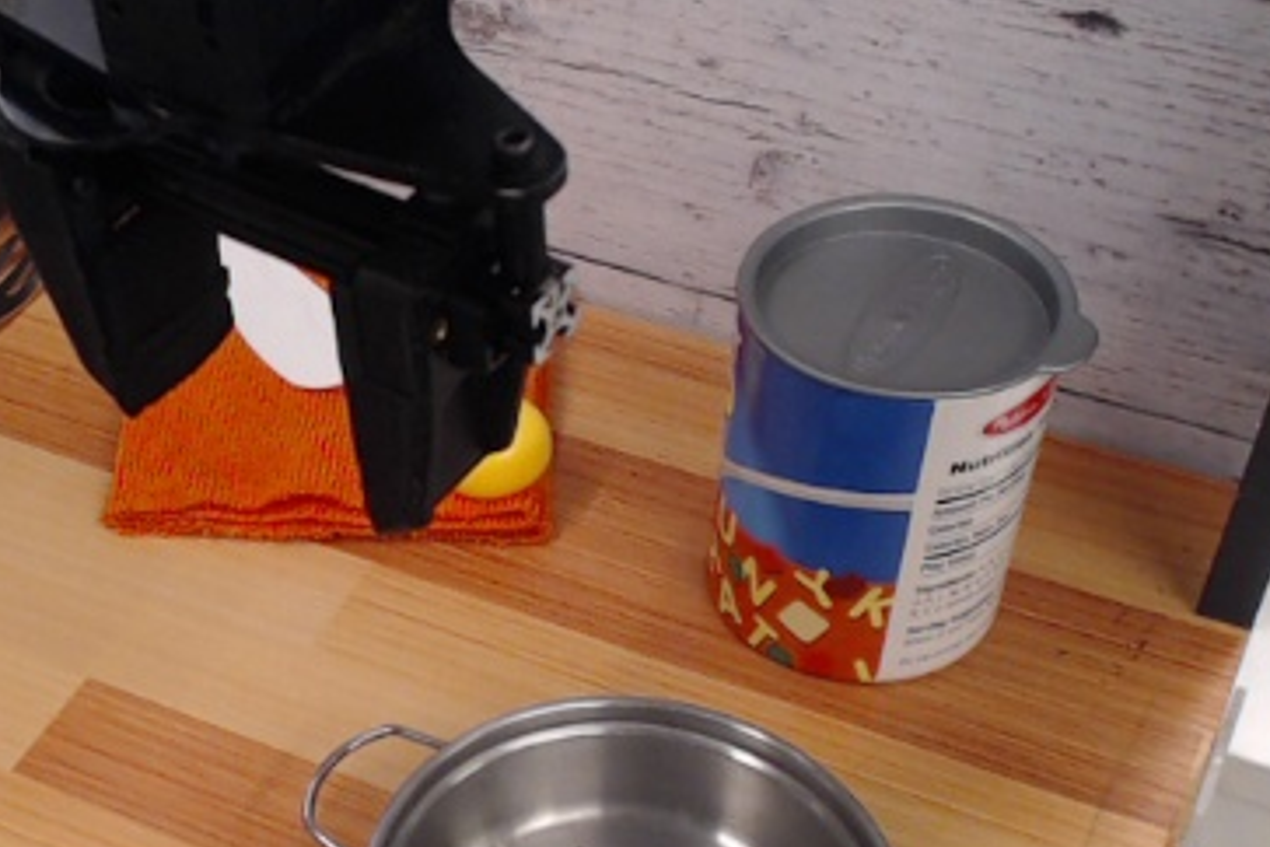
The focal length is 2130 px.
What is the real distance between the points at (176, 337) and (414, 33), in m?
0.076
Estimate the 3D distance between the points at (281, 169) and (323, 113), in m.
0.024
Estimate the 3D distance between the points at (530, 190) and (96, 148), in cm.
7.9
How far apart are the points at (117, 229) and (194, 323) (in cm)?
2.8
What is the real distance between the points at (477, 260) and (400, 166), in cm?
1.8
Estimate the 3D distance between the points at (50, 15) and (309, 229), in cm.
4.7
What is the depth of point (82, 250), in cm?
31.0
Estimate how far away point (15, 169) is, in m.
0.304
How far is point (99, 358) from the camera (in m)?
0.328
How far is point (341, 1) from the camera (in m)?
0.269
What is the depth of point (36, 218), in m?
0.309
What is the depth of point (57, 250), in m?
0.311
